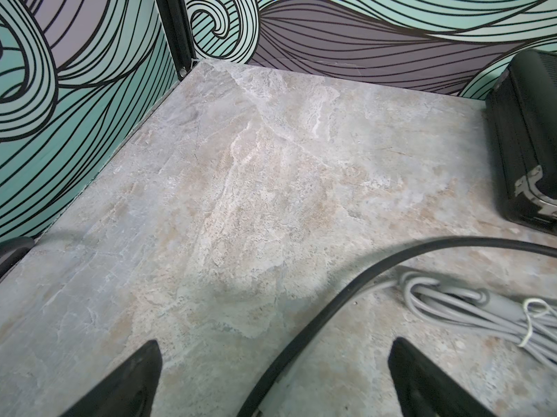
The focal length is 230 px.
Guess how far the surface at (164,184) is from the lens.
8.9 inches
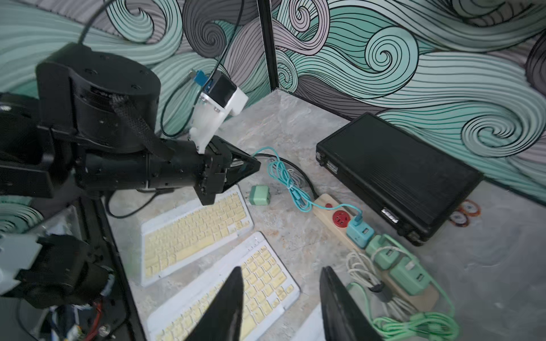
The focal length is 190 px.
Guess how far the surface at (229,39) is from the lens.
26.0 inches
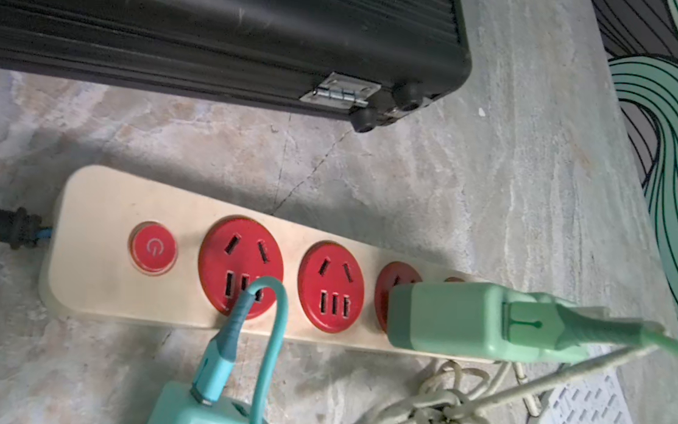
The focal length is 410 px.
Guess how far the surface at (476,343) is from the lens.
6.3 inches
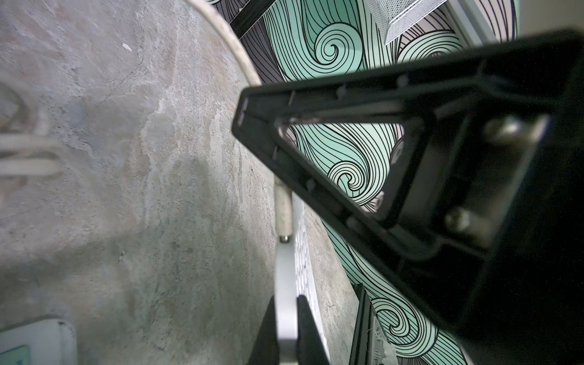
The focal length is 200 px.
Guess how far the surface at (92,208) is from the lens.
5.3 inches
